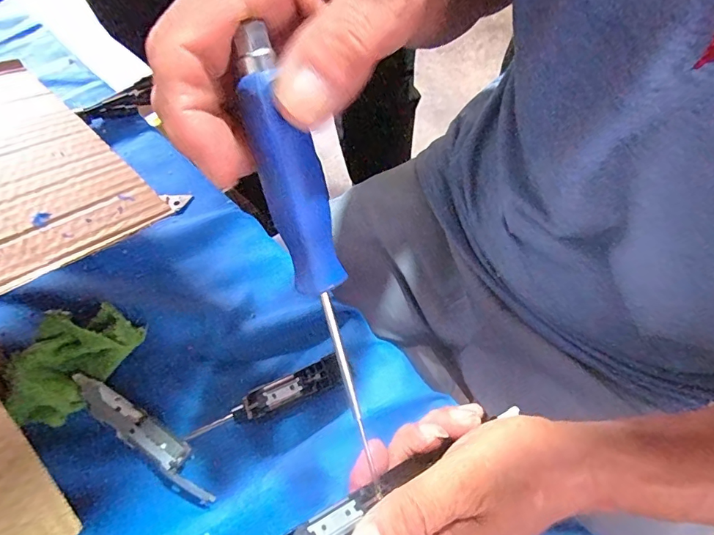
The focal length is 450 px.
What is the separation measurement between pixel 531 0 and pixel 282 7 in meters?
0.190

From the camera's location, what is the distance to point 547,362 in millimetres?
373

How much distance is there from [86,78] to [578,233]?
48.7 cm

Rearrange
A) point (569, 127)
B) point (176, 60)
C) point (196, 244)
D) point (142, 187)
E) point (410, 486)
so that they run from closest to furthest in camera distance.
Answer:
point (176, 60), point (410, 486), point (569, 127), point (142, 187), point (196, 244)

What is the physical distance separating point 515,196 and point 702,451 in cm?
19.7

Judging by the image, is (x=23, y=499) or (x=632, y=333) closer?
(x=23, y=499)

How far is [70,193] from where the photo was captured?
0.304 m

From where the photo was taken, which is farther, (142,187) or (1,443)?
(142,187)

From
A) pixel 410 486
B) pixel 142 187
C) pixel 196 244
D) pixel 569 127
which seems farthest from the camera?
pixel 196 244

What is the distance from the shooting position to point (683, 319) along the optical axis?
29.5 cm

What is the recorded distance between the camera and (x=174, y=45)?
0.130 m

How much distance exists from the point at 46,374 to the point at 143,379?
0.185 feet

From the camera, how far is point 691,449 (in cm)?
21.6

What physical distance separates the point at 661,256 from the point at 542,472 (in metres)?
0.167

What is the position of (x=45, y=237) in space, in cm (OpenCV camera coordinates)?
(-19.4, -1.8, 27.9)

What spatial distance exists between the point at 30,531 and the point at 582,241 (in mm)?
348

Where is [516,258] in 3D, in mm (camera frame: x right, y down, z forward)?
(127, -7, 357)

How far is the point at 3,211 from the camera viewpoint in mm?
285

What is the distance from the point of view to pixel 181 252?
0.354m

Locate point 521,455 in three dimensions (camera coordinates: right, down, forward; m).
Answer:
(0.071, 0.082, 0.195)

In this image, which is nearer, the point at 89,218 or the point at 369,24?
the point at 369,24

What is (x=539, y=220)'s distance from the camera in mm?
329

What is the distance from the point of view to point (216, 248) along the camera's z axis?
35.2 centimetres
